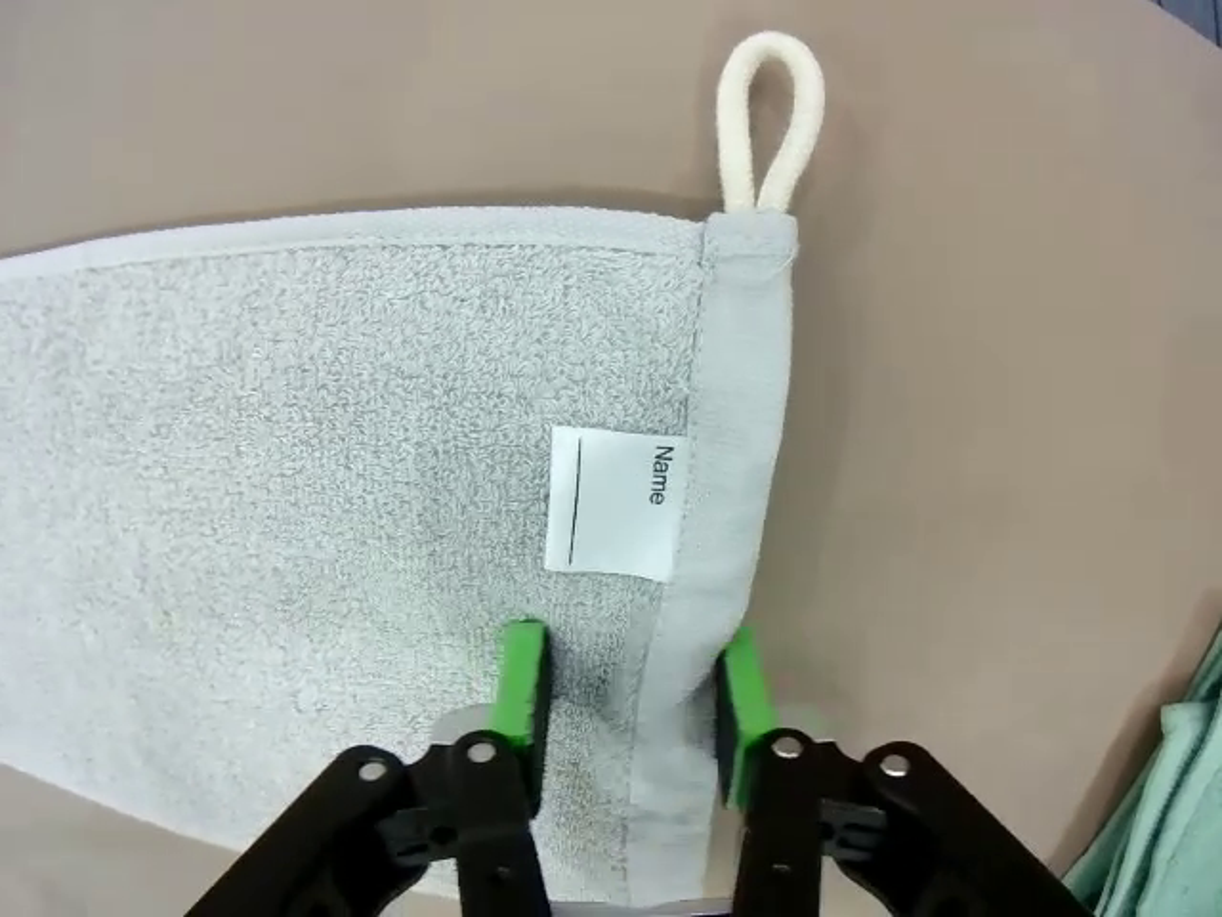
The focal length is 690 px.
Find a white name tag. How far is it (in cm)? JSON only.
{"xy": [615, 501], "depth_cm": 14.3}
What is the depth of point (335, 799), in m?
0.09
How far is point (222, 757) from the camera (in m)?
0.18
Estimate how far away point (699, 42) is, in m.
0.11
